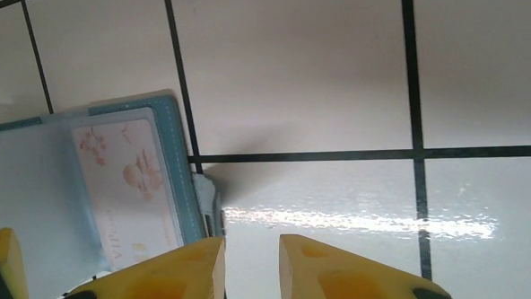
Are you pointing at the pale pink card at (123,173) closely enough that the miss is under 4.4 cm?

No

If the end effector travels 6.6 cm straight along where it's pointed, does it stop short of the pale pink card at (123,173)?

Yes

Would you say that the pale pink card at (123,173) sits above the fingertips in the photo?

Yes

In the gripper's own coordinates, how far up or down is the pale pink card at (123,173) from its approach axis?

4.0 cm down

